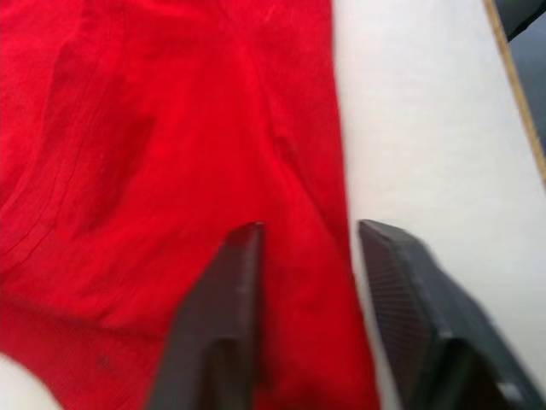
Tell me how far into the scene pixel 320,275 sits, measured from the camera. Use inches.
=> 3.4 inches.
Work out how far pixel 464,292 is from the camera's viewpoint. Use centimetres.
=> 6.4 centimetres.
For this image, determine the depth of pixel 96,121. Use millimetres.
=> 111 millimetres.
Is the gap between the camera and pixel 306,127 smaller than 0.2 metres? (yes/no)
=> Yes.
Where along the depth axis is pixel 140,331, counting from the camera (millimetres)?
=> 86 millimetres.
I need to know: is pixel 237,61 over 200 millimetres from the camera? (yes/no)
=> No.
